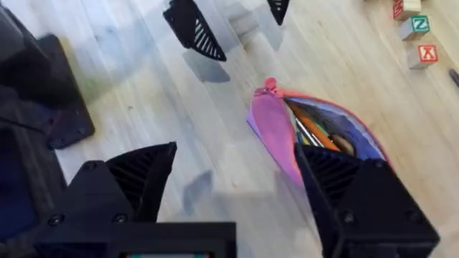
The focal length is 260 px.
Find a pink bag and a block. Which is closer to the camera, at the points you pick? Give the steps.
Pink bag: pixel (268, 118), depth ≈ 38.5 cm
Block: pixel (423, 54), depth ≈ 43.2 cm
Comparison: 38.5 < 43.2
Closer to the camera: pink bag
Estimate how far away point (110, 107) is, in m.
0.443
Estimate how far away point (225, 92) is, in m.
0.450
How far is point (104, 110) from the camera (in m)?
0.442
